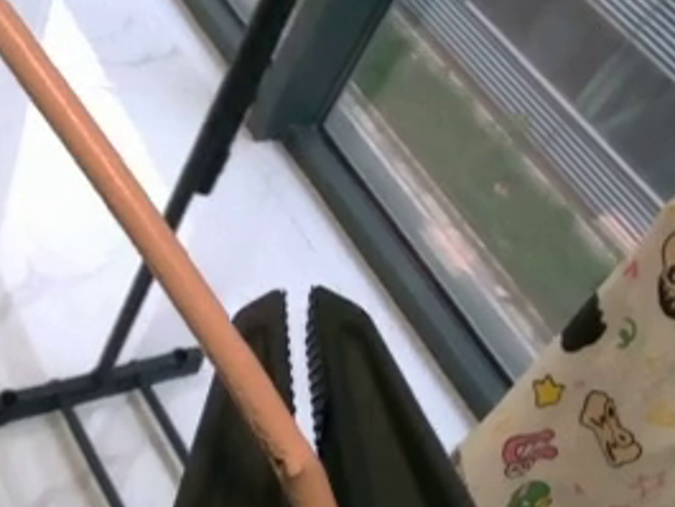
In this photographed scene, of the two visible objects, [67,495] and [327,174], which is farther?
[327,174]

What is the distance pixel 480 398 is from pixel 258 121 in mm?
809

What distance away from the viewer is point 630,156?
1.474 metres

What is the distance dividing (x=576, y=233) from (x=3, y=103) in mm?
1135

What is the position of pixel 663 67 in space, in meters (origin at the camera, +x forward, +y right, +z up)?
(1.428, 0.511, 0.292)

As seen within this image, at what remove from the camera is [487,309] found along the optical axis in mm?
1709

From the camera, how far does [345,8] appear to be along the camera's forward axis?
1788 mm

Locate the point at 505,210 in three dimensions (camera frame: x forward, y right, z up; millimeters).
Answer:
(1664, 315, 80)

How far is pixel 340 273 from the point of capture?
1755mm

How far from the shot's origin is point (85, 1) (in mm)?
2020

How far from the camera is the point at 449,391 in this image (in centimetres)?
165.5

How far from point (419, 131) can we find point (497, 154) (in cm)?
20.2

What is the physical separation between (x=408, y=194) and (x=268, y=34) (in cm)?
96.7

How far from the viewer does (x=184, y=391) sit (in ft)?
4.455

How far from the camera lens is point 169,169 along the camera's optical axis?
1.729 m

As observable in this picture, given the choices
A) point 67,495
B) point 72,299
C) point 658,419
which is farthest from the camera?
point 72,299

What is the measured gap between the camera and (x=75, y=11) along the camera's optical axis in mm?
1967

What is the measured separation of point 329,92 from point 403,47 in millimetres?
204

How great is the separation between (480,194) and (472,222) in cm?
5.7

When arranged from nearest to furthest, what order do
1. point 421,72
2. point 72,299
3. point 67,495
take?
point 67,495, point 72,299, point 421,72

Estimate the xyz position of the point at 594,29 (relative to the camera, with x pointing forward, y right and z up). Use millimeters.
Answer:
(1507, 426, 375)

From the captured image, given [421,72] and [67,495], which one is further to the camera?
[421,72]

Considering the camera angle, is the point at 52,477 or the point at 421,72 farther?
the point at 421,72
